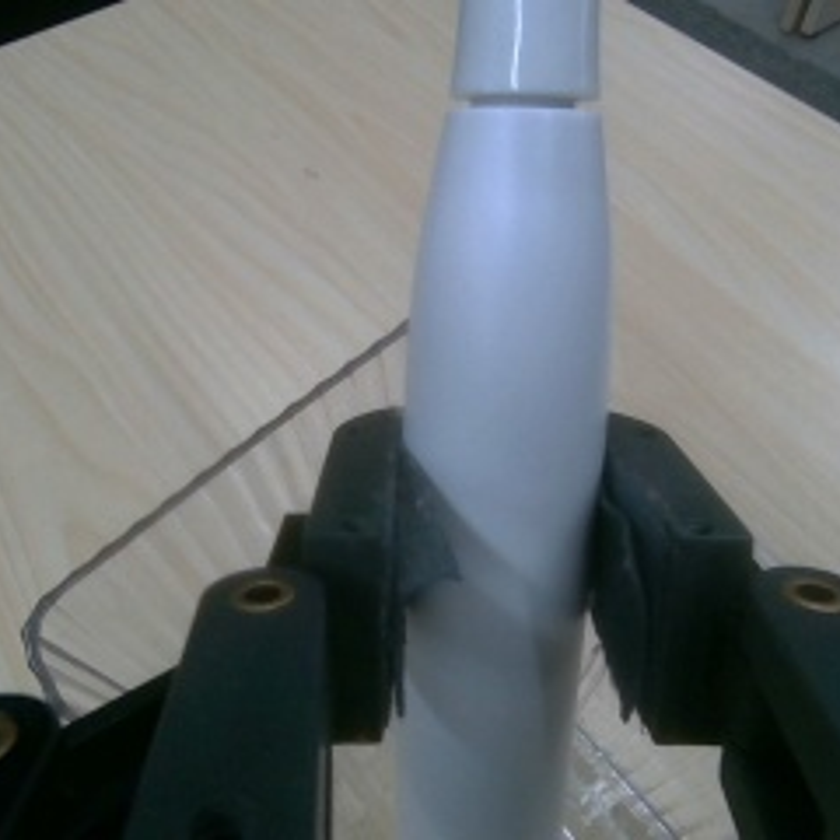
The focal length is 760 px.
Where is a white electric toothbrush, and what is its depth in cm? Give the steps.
Position in the image: (509, 330)
Opposite edges: (406, 418), (602, 421)
Size in the image = √((602 - 406)² + (421 - 418)²) = 196 px
Real size ≈ 2.3 cm
Depth = focal length · real size / size in the image = 760 · 2.3 / 196 = 8.9 cm
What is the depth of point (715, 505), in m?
0.078
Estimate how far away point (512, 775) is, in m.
0.095
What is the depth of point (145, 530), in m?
0.238
